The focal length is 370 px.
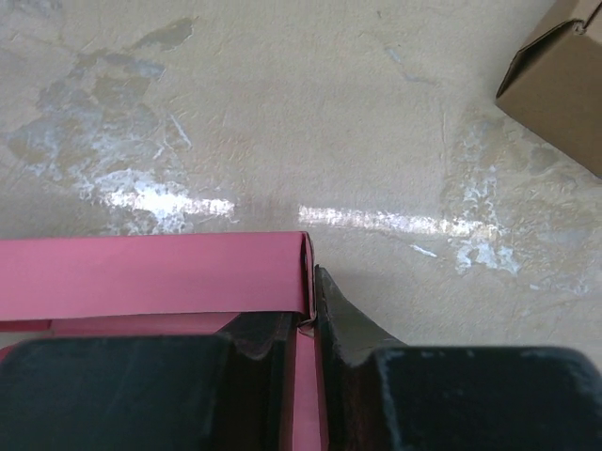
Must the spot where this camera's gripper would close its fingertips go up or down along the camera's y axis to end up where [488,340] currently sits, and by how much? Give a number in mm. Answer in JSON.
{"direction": "down", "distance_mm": 33}

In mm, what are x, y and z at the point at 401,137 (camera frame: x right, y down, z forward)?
(45, -46, 181)

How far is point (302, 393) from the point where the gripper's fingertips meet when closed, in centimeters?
6.2

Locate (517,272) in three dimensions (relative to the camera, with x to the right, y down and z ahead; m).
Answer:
(0.098, 0.020, 0.173)

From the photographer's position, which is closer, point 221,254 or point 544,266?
point 221,254

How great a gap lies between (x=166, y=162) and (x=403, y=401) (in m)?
0.18

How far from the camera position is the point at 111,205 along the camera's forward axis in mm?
187

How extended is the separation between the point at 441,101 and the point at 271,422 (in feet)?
0.56

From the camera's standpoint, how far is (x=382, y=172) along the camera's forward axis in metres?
0.18

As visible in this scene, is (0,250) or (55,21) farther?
(55,21)

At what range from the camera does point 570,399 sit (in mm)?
30

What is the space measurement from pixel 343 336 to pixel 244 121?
13.9 cm

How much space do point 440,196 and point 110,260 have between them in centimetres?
14.3

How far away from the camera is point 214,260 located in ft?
0.32

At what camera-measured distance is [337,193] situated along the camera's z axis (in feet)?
0.59

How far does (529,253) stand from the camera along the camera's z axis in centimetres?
17.3

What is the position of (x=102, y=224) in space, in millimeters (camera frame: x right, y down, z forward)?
(-104, -4, 186)

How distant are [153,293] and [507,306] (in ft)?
0.51

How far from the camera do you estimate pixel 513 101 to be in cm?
16.9

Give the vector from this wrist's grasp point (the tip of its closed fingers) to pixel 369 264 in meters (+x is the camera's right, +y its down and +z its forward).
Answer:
(0.030, -0.002, 0.028)

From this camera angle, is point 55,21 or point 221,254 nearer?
point 221,254

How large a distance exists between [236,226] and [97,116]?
3.74 inches

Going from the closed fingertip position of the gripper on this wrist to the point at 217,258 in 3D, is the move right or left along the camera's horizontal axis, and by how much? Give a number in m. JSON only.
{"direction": "left", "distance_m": 0.023}

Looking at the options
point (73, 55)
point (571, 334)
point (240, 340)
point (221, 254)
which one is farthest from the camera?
point (73, 55)

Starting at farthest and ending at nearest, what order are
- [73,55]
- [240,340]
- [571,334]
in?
[73,55]
[571,334]
[240,340]

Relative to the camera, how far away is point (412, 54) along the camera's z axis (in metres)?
0.18

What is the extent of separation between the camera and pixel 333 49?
7.36 inches
